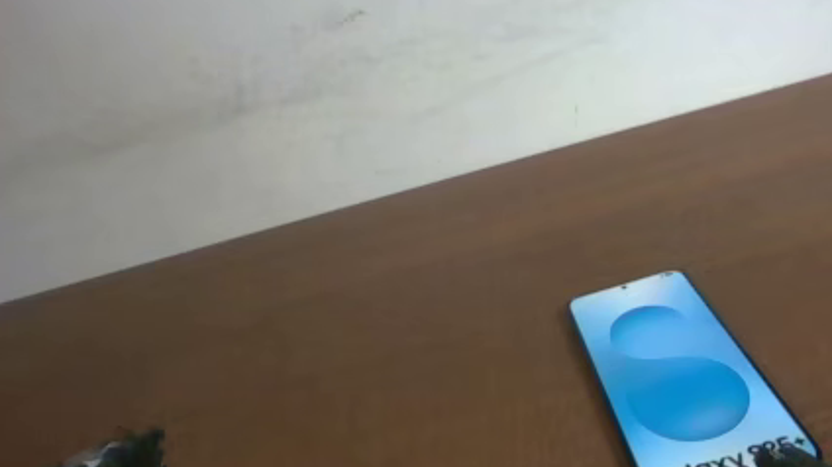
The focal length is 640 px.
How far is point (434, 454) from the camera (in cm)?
33.1
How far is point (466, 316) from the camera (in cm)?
42.7
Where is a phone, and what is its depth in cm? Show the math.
Pixel: (701, 413)
Edge pixels: (612, 415), (751, 360)
Span in the image = sqrt((751 - 612)**2 + (415 - 360)**2) = 149 px
True span ~ 7.6 cm
Depth = focal length * true span / span in the image = 640 * 7.6 / 149 = 32.6 cm
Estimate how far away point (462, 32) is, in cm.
56.7
